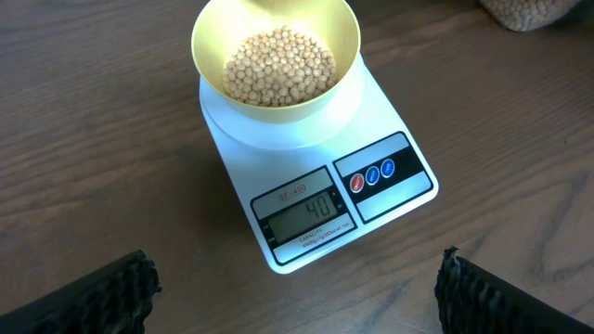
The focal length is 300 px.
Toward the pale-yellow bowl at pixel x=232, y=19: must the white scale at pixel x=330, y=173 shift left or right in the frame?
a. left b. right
a
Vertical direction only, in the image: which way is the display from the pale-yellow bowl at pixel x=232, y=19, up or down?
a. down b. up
a
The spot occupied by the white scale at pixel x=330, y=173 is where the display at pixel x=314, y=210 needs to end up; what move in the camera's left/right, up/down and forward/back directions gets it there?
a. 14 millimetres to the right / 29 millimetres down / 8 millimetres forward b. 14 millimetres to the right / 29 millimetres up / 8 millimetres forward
b
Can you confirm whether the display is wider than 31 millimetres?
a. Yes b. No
b
